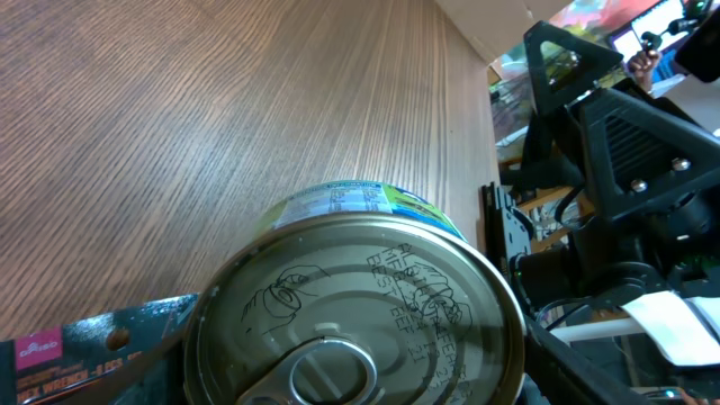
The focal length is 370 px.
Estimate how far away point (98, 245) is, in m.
0.18
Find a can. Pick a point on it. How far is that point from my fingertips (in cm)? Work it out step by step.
Where the fingertips would meet: at (356, 332), depth: about 9.5 cm
Can: at (358, 276), depth: about 7.4 cm
Forward = object depth - fingertip depth = 7.4 - 9.5 = -2.1 cm
Right of the fingertips: about 0.1 cm
Down from the fingertips: about -1.9 cm
Total distance = sqrt(forward^2 + right^2 + down^2) = sqrt((-2.1)^2 + 0.1^2 + (-1.9)^2) = 2.8 cm
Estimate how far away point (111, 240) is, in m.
0.18
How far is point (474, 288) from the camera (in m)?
0.07
